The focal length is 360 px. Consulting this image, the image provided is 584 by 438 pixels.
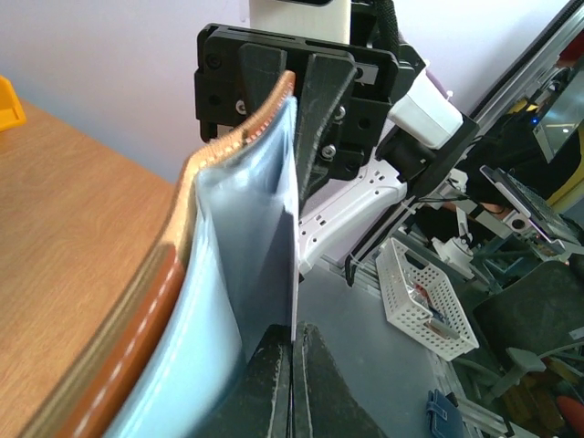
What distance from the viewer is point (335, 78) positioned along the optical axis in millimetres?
152

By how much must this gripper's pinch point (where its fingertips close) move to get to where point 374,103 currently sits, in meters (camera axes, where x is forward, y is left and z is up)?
(0.087, -0.043, 0.092)

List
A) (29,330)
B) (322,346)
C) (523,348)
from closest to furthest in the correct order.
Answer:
(322,346) < (29,330) < (523,348)

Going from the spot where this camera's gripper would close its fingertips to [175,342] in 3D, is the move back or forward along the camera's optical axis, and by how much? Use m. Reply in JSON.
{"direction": "back", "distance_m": 0.036}

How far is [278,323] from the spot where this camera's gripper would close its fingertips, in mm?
6

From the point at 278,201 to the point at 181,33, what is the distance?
2.220 ft

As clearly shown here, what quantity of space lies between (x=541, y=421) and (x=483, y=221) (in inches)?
80.76

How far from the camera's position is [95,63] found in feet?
2.205

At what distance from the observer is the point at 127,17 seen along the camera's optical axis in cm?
63.6

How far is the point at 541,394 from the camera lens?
85.55 inches

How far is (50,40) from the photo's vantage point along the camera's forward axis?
657mm

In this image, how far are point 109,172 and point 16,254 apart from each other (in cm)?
26.0

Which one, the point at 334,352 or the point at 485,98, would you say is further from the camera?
the point at 485,98

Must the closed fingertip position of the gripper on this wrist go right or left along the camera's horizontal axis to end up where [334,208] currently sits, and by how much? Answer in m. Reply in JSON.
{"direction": "right", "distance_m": 0.062}

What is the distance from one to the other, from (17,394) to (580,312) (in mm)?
1966

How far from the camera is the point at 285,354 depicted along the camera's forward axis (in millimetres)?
75

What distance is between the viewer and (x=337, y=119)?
17.3cm

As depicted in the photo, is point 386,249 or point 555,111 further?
point 386,249

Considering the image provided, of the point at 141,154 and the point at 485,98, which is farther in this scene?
the point at 141,154

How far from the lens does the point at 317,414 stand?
2.15 inches

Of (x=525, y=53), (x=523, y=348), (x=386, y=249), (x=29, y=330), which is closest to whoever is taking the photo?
(x=29, y=330)

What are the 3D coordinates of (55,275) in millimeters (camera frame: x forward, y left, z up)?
(446, 295, -74)

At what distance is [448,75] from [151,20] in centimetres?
55.8

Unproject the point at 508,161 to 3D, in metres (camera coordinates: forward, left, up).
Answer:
(0.695, -0.431, 0.107)

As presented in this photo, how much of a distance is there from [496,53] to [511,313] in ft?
5.093

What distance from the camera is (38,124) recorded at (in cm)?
64.4

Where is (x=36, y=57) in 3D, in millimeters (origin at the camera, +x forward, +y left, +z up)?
(671, 480, 301)
